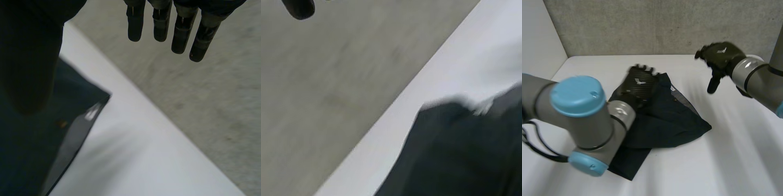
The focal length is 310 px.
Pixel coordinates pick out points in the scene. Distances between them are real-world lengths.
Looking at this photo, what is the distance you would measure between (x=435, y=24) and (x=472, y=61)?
0.195 m

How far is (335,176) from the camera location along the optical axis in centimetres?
63.4

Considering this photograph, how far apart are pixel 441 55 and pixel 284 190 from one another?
447 millimetres

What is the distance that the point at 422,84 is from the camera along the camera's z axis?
0.685m

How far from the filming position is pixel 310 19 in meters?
0.652

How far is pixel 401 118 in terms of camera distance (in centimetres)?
63.0

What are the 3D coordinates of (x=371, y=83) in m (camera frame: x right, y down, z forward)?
(-0.045, -0.033, 0.702)

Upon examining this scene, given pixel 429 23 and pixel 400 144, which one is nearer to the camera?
pixel 400 144

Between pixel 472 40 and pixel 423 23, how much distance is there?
0.138 metres

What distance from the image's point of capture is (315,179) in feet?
2.130

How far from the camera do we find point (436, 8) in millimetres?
777

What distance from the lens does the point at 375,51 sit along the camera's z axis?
70.8 centimetres

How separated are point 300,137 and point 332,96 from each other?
0.337ft

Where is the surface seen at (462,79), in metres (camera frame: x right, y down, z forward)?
(0.141, -0.037, 0.598)

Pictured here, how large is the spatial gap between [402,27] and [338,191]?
1.292 feet

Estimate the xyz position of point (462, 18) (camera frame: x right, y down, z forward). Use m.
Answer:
(0.191, -0.216, 0.810)

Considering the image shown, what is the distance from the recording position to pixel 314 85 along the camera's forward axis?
2.146ft

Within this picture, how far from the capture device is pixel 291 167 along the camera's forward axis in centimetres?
63.4

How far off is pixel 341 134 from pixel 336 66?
14.6 centimetres
